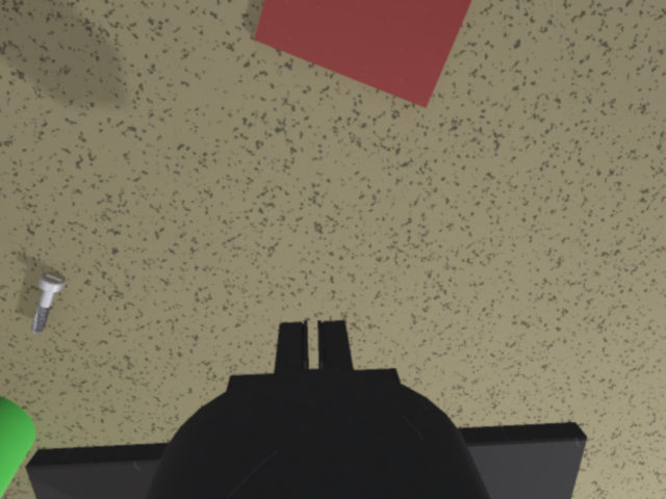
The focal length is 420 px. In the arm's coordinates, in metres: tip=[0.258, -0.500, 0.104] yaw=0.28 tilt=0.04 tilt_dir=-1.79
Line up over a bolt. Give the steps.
Bolt: at (47, 298)
Going straight down, the gripper lands at: (313, 262)
Offset right in the picture ≈ -0.137 m
Offset up in the picture ≈ -0.015 m
Picture right, in the arm's axes = (cos(yaw), sin(yaw)) = (cos(0.28), sin(0.28)) = (0.961, 0.276)
Picture up, in the arm's axes = (-sin(yaw), cos(yaw)) = (-0.276, 0.961)
Move = offset right × picture right + offset up × picture up = -0.137 × (0.961, 0.276) + (-0.015) × (-0.276, 0.961) = (-0.128, -0.052) m
Target = tip + move = (0.258, -0.500) + (-0.128, -0.052) = (0.130, -0.552) m
Distance to move = √((-0.128)² + (-0.052)²) = 0.138 m
Lined up before moving (within 0.02 m)? 0.138 ≥ 0.02, so no
